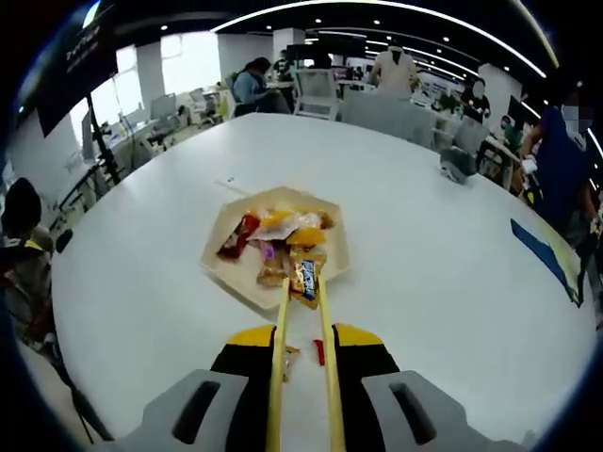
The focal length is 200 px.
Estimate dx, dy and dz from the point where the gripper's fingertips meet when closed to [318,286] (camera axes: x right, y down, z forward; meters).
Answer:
(-0.002, -0.019, 0.004)

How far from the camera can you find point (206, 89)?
3.302 m

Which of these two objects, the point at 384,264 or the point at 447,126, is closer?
the point at 384,264

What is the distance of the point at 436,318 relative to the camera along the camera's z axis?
21.2cm

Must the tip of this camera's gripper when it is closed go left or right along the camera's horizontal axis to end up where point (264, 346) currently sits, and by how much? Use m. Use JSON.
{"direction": "left", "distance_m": 0.029}

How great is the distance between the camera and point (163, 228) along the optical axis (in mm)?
320

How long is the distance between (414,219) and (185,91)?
547.3cm

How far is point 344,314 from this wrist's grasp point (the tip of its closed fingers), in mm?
114

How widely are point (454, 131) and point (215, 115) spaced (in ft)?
14.348

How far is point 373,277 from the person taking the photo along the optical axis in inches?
10.33

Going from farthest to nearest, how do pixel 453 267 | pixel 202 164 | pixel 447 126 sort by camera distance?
pixel 447 126
pixel 202 164
pixel 453 267

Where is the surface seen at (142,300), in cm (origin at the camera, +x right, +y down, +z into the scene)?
(-24.7, 10.3, 21.5)

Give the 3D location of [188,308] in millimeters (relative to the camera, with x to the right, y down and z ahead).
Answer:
(-155, 101, 220)

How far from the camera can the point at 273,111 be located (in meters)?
2.050

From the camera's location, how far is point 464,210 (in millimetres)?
380

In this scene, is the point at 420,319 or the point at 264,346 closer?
the point at 264,346

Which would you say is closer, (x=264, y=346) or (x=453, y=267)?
(x=264, y=346)

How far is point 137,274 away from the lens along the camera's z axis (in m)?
0.244

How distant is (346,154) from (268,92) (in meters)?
2.032

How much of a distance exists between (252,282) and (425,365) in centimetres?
24.9

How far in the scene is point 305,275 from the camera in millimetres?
139

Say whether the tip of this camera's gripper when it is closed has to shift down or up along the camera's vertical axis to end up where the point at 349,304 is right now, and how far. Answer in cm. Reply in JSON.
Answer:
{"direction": "down", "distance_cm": 3.5}

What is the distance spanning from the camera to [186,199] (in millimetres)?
383

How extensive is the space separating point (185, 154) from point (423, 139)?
1.007 m

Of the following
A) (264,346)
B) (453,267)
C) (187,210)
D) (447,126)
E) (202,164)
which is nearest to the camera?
(264,346)

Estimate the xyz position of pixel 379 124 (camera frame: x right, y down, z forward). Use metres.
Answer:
(0.345, -0.505, 0.786)
